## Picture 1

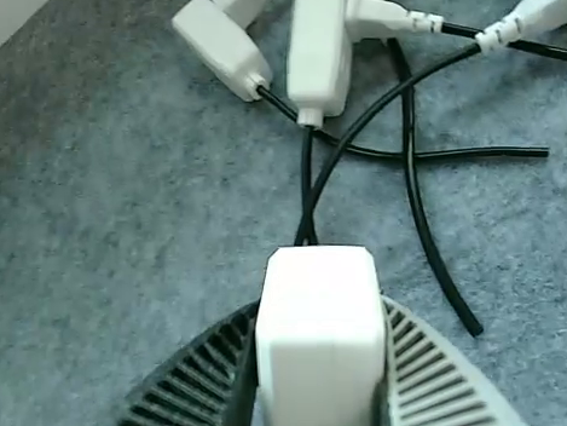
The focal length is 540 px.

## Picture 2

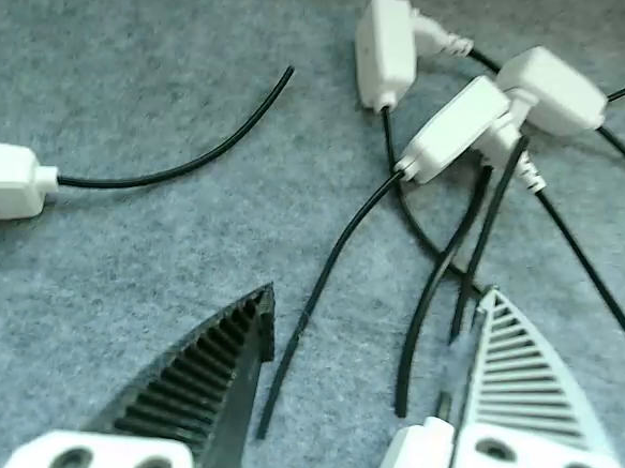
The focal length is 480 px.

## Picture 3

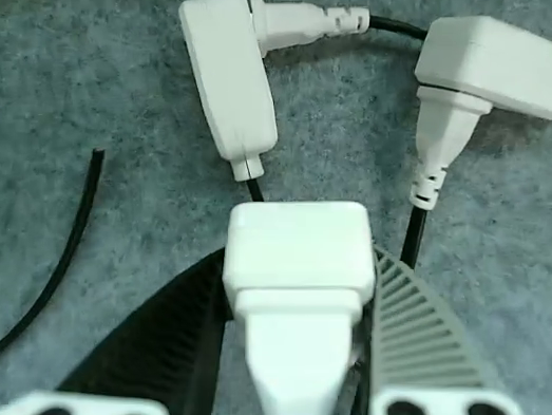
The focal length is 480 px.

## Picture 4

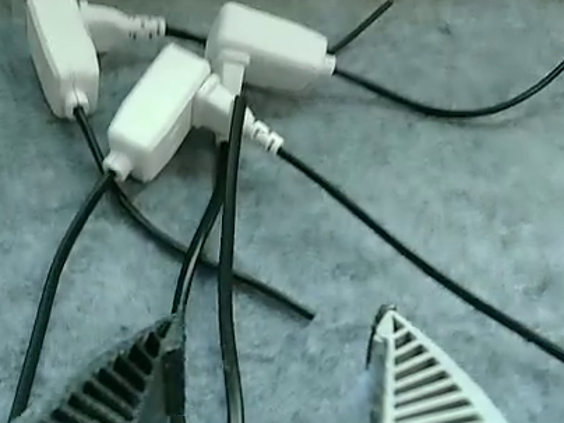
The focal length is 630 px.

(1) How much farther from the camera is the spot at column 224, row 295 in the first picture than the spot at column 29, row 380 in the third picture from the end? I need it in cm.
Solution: 7.1 centimetres
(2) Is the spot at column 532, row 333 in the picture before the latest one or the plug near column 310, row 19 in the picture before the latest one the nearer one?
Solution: The plug near column 310, row 19 in the picture before the latest one
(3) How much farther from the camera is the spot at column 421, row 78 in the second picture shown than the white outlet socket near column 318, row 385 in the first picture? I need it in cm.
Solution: 16.6 centimetres
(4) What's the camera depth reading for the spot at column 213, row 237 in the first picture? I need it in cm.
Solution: Approx. 27.4 centimetres
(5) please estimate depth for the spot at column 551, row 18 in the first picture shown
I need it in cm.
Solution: Approx. 20.9 centimetres
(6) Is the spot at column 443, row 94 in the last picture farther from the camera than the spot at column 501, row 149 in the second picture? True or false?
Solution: True
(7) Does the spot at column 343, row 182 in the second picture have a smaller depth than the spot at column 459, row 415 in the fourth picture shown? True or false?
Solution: False
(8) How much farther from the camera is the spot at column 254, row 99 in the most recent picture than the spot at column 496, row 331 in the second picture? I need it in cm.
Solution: 18.5 centimetres
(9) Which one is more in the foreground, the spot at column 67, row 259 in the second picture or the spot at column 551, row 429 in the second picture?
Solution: The spot at column 551, row 429 in the second picture
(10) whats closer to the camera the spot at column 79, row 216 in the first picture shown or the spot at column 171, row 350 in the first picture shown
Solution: The spot at column 171, row 350 in the first picture shown
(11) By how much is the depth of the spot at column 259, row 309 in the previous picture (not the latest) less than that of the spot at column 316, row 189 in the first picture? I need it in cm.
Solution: 13.4 centimetres
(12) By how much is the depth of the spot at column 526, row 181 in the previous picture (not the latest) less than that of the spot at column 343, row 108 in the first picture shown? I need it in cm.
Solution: 9.5 centimetres
